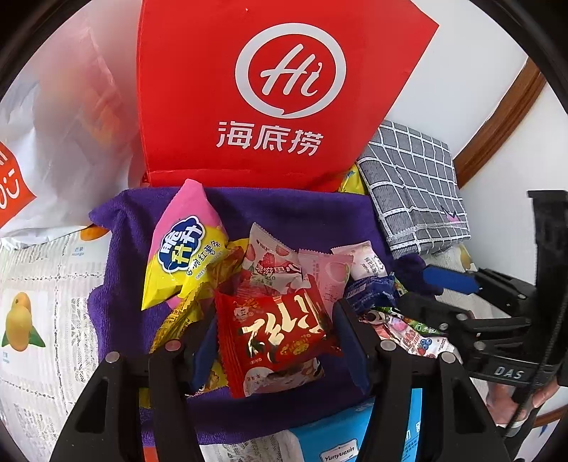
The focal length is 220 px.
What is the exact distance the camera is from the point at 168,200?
18.1 centimetres

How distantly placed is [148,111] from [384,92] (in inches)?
7.92

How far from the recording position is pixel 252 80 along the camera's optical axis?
0.404 feet

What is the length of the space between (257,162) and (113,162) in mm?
143

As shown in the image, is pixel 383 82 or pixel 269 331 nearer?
pixel 269 331

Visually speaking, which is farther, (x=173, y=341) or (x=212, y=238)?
(x=212, y=238)

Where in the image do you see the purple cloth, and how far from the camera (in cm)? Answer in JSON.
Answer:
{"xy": [302, 217], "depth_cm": 24.2}

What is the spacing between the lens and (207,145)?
167 mm

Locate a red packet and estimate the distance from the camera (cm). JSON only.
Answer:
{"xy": [275, 331], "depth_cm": 9.7}

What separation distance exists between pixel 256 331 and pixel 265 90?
0.526 ft

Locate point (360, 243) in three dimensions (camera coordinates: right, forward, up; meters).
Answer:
(0.096, 0.250, 0.003)

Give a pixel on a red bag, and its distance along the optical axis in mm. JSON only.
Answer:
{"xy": [270, 92], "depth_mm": 135}

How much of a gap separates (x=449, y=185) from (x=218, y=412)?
55.0cm

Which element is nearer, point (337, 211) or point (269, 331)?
point (269, 331)

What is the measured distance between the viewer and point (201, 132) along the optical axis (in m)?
0.152

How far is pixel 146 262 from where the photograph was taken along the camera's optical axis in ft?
0.545

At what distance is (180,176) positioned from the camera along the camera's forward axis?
0.186 m

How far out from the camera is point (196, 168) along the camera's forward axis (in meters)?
0.185

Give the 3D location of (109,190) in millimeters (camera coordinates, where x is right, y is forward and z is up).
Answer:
(-165, 158, 55)

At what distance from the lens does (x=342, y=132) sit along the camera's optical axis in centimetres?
18.4
